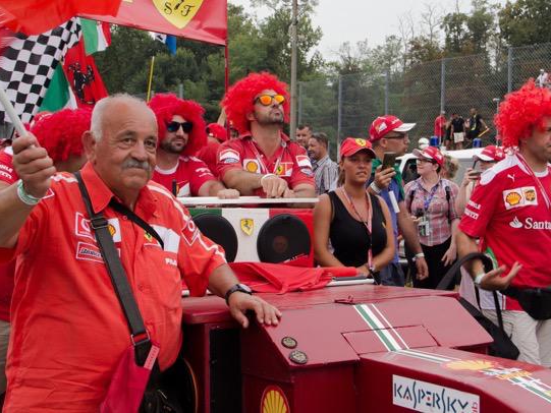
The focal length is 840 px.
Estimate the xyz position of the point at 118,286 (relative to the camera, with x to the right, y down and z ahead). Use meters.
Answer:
(-0.56, 0.28, 2.99)

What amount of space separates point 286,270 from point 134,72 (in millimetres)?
55213

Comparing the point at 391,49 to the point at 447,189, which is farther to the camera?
the point at 391,49

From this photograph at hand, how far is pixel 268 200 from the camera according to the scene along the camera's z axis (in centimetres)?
466

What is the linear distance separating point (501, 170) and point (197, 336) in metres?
2.35

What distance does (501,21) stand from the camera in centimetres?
4944

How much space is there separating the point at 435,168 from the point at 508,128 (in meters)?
3.79

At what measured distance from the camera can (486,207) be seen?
484 centimetres

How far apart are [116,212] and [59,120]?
1.19 m

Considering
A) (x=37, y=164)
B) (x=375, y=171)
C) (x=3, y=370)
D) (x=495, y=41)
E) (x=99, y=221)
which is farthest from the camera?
(x=495, y=41)

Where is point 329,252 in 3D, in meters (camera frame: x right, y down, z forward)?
(0.35, 0.30, 5.47)

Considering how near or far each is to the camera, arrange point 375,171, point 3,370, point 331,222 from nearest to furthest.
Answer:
point 3,370 < point 331,222 < point 375,171

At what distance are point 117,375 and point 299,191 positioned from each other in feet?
8.99

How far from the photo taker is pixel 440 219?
8711 mm

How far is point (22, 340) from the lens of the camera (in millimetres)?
3018

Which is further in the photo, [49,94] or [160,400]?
[49,94]

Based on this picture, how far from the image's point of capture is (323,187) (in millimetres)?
10426

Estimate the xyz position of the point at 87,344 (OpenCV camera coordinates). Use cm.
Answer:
(-66, 48, 295)

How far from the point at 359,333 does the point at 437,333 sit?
361mm

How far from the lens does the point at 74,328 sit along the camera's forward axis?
9.68 feet

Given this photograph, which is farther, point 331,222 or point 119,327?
point 331,222

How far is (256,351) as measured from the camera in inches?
130

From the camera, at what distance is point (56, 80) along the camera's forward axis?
6.89m
